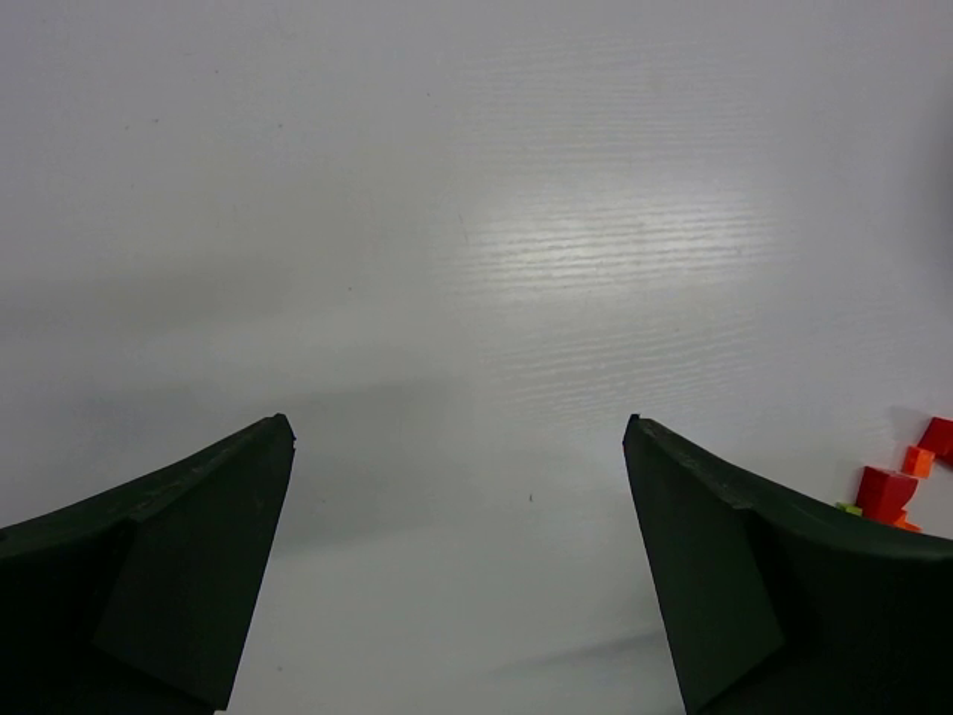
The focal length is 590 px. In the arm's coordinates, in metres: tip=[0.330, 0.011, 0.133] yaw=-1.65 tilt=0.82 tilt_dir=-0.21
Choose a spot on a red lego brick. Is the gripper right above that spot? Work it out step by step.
Red lego brick: pixel (885, 492)
Going straight down, the gripper lands at: (430, 380)
Error right in the image ≈ 0.239 m
Error up in the image ≈ -0.064 m
Image right, in the arm's axes = (cos(yaw), sin(yaw)) = (cos(-1.65), sin(-1.65)) = (-0.079, -0.997)
Image up, in the arm's axes = (-sin(yaw), cos(yaw)) = (0.997, -0.079)
Move = error right × image right + error up × image up = 0.239 × (-0.079, -0.997) + (-0.064) × (0.997, -0.079) = (-0.083, -0.233) m
Goal = tip + move = (0.330, 0.011) + (-0.083, -0.233) = (0.247, -0.222) m
Distance to move = √((-0.083)² + (-0.233)²) = 0.247 m
Lined up (within 0.02 m)? 0.247 ≥ 0.02, so no
